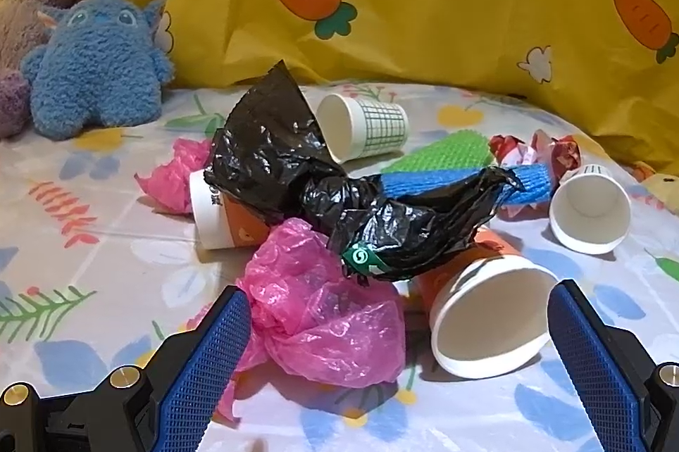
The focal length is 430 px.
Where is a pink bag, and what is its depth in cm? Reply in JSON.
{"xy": [328, 329], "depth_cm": 17.0}
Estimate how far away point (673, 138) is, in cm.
70.7
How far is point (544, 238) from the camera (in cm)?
34.7
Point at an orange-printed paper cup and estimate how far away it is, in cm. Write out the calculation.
Position in the image: (484, 303)
Edge pixels: (432, 349), (543, 267)
Size in the image = sqrt((543 - 432)**2 + (349 - 267)**2) = 138 px
True size ~ 6.6 cm
Distance = focal length * true size / size in the image = 430 * 6.6 / 138 = 20.6 cm
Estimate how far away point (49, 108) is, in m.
0.345
